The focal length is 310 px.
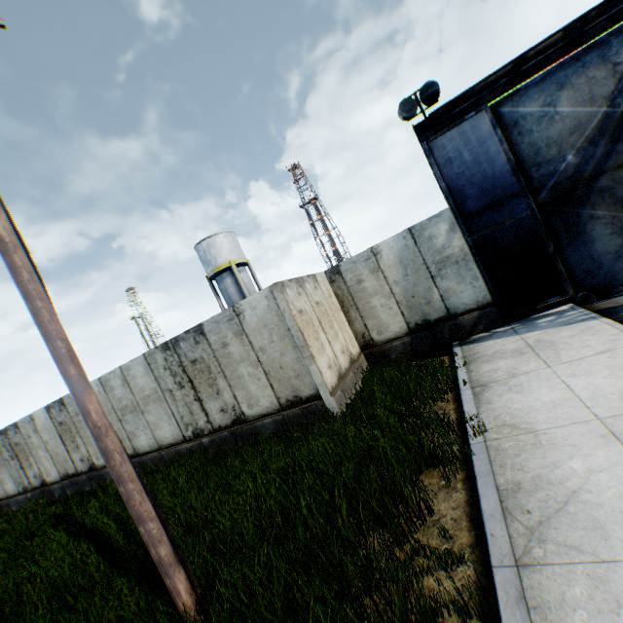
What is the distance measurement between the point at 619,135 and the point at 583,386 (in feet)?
21.4

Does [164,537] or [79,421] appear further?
[79,421]

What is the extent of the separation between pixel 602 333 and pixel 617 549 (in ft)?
15.5

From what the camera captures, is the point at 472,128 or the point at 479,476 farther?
the point at 472,128

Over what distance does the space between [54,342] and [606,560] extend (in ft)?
18.3

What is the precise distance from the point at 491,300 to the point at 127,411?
11.6m

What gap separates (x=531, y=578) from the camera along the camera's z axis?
256cm

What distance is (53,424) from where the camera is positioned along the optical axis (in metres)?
11.9

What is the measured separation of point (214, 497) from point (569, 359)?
23.8 feet

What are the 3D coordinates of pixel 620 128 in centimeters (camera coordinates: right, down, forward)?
(706, -417, 712)

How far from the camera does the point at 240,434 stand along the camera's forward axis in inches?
335

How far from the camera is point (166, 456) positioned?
385 inches

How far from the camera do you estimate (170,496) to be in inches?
281

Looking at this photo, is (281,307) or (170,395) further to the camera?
(170,395)

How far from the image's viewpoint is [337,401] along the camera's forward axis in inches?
291

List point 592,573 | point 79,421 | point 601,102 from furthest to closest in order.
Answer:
1. point 79,421
2. point 601,102
3. point 592,573

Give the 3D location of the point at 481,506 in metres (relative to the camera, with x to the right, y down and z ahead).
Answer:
(1.87, 2.15, 3.43)

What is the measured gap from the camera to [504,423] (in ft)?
15.1

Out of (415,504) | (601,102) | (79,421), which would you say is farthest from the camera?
(79,421)

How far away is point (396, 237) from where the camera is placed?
923 cm

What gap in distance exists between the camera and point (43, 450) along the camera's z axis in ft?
41.0

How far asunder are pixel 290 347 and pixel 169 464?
5.39 m

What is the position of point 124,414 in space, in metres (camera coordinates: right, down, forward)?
(-6.15, 3.37, 10.22)
